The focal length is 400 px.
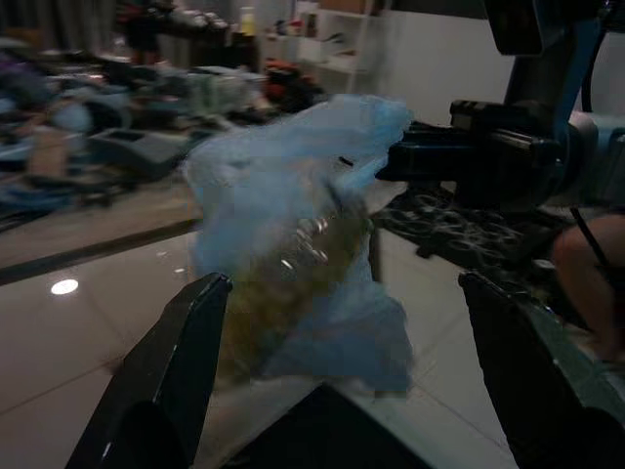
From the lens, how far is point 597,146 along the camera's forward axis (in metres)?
0.196

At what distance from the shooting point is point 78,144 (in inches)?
19.54

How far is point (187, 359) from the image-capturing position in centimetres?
7.6

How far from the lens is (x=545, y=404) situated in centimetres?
7.1

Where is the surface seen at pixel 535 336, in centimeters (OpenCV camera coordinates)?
(4.2, 2.0, 7.6)

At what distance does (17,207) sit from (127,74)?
57.7 centimetres

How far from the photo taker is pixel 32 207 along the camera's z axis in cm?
37.4

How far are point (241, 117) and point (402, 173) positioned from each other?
2.124ft

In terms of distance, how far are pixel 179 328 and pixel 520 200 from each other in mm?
174

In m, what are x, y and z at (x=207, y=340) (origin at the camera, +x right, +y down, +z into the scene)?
(-0.025, 0.024, 0.088)

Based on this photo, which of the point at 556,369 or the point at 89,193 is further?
the point at 89,193

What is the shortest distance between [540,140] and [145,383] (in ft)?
0.583

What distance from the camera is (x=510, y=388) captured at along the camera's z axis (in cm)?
8.2

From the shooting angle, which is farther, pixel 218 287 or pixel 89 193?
pixel 89 193

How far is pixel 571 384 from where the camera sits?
0.066m

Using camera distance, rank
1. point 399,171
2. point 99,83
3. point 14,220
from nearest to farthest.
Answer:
1. point 399,171
2. point 14,220
3. point 99,83

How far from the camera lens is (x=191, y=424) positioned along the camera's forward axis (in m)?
0.074

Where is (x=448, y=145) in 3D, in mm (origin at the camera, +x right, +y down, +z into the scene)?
(60, -40, 184)

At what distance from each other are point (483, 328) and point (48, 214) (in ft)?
1.337

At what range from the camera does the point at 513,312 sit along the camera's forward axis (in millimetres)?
83

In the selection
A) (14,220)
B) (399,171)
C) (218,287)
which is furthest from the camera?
(14,220)

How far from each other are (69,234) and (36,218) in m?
0.051
